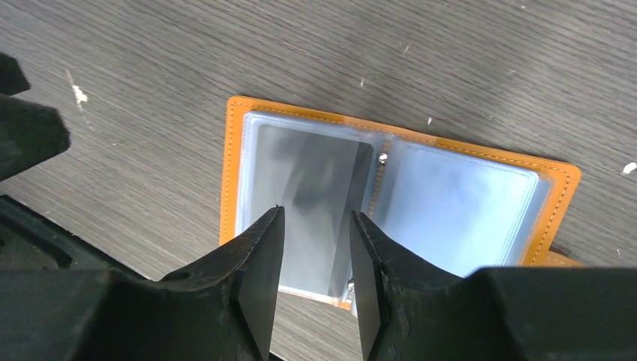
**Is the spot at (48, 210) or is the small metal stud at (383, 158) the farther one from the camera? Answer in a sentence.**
Given the spot at (48, 210) and the small metal stud at (383, 158), the farther one from the lens is the spot at (48, 210).

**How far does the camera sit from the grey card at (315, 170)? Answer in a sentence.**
The grey card at (315, 170) is at a depth of 15.5 centimetres.

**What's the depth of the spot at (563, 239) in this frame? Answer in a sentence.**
The range from the camera to the spot at (563, 239) is 14.5 centimetres.

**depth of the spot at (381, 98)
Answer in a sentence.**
The estimated depth of the spot at (381, 98) from the camera is 14.7 centimetres.

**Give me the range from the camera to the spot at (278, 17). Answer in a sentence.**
Looking through the camera, the spot at (278, 17) is about 14.9 centimetres away.

